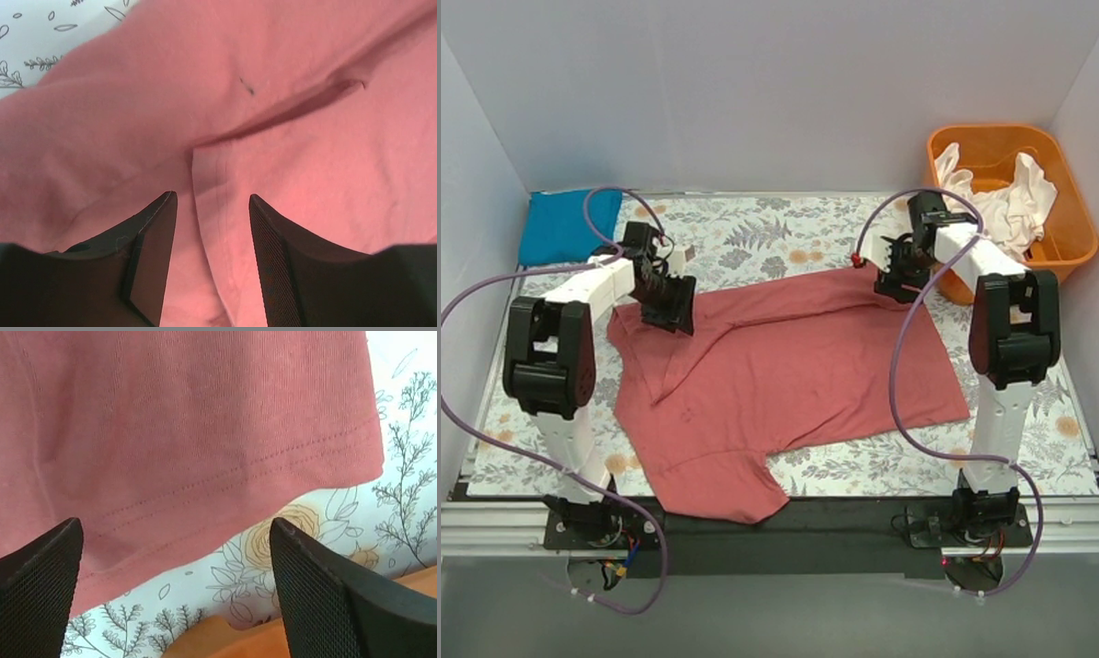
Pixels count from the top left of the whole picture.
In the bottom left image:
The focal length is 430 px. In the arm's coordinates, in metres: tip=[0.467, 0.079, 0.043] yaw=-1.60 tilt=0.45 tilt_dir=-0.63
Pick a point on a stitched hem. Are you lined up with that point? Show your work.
Stitched hem: pixel (189, 478)
Going straight down, the gripper lands at: (157, 486)
Offset right in the picture ~ 0.014 m
Offset up in the picture ~ 0.001 m
Picture right, in the arm's axes = (cos(yaw), sin(yaw)) = (cos(-1.60), sin(-1.60)) = (-0.029, -1.000)
Picture up, in the arm's axes = (-sin(yaw), cos(yaw)) = (1.000, -0.029)
Move = offset right * picture right + offset up * picture up = 0.014 * (-0.029, -1.000) + 0.001 * (1.000, -0.029) = (0.001, -0.014) m
Target = tip + move = (0.467, 0.079) + (0.001, -0.014) = (0.468, 0.065) m
Distance to move = sqrt(0.001**2 + (-0.014)**2) = 0.014 m
Lined up (within 0.02 m)? 0.014 < 0.02, so yes
